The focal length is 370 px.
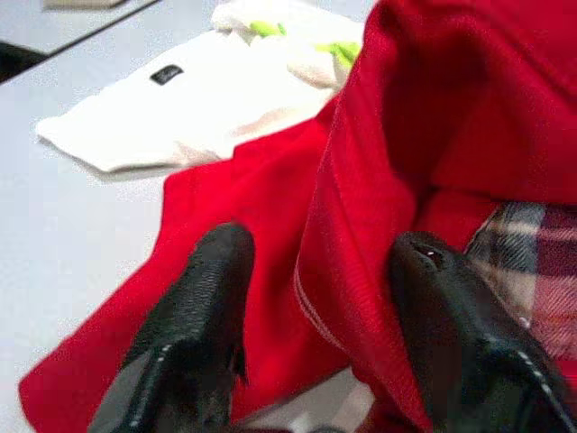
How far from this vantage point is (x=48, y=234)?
210 millimetres

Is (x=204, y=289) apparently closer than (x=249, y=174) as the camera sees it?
Yes

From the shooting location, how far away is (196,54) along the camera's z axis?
32.9 centimetres

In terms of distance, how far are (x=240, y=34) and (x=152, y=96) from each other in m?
0.108

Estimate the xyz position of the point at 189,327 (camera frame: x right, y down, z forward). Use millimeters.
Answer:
(-16, 18, 59)

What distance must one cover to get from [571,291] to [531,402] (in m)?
0.045

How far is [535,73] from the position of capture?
77mm

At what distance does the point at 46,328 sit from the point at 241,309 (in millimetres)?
136

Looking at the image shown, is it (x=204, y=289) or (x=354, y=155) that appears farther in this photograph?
(x=354, y=155)

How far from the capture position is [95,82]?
1.062 ft

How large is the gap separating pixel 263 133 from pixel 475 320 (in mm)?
203

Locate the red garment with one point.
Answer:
(361,189)

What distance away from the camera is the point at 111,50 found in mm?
364

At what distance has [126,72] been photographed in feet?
1.082

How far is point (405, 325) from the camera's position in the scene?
8.4 cm

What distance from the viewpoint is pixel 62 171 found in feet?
0.806

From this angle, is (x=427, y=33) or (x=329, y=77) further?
(x=329, y=77)

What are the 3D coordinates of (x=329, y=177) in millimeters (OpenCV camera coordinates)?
(11, -11, 98)
